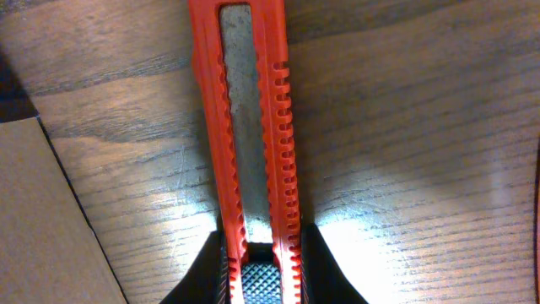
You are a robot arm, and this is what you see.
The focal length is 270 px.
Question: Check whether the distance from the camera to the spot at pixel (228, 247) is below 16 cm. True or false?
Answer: true

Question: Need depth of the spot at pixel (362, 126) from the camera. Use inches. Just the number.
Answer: 3.3

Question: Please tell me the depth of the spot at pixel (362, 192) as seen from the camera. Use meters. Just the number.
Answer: 0.090

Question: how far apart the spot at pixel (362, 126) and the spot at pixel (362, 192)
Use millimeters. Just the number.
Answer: 23

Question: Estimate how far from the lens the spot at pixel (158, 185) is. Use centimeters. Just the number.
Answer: 9.7

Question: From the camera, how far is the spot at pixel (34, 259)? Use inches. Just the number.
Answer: 4.3

